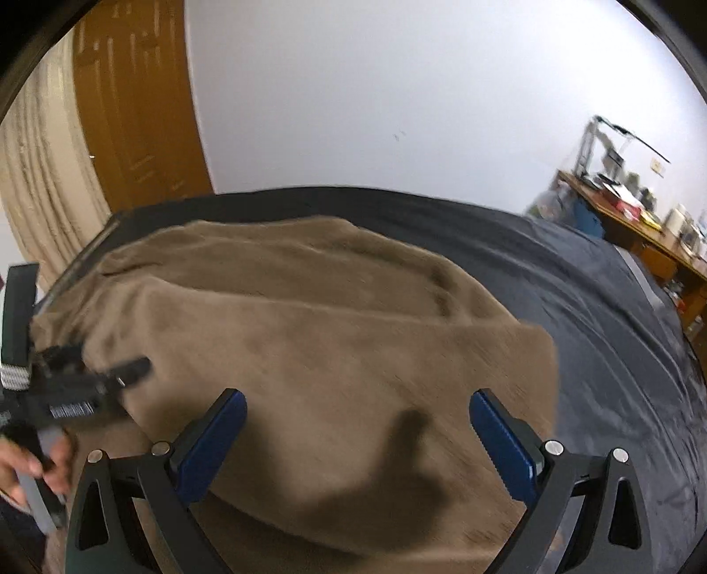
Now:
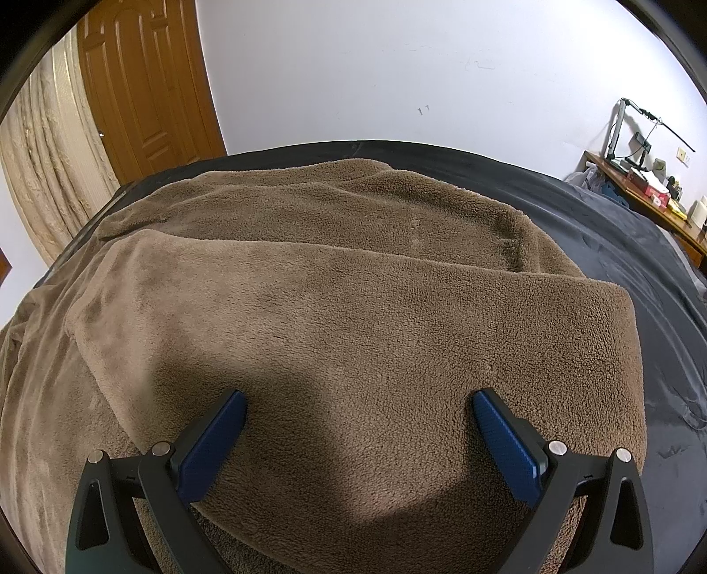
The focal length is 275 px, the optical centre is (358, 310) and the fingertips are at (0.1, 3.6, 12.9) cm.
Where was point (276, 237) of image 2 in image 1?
[258, 290]
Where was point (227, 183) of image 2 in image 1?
[215, 235]
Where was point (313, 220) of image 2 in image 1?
[287, 275]
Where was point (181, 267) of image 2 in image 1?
[184, 314]
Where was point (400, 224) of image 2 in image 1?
[356, 278]
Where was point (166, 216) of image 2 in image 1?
[164, 260]
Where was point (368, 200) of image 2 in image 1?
[330, 257]
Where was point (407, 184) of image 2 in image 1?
[362, 242]
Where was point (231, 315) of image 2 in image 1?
[225, 354]
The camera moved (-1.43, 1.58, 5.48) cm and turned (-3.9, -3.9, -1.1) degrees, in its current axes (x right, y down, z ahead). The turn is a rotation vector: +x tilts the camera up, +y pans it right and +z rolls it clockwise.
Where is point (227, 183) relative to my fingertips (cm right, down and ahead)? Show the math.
Match in image 1: (215, 235)
Lens distortion: too large to triangulate
Estimated depth ≈ 20.5 cm
Right of the camera ≈ -11.6 cm
Down from the camera ≈ -11.3 cm
Offset = (right, down, depth) − fingertips = (-11.6, -11.3, 20.5) − (0.1, 3.6, 12.9) = (-11.7, -14.9, 7.6) cm
If I closed now, would that point be between the fingertips? no
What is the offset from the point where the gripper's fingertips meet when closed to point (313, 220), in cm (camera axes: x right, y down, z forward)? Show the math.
Match in image 1: (287, 275)
Lens distortion: too large to triangulate
Estimated depth ≈ 16.9 cm
Right of the camera ≈ -2.9 cm
Down from the camera ≈ -5.8 cm
Offset = (right, down, depth) − fingertips = (-2.9, -5.8, 16.9) − (0.1, 3.6, 12.9) = (-3.0, -9.4, 4.0) cm
If I closed now, would that point be between the fingertips? no
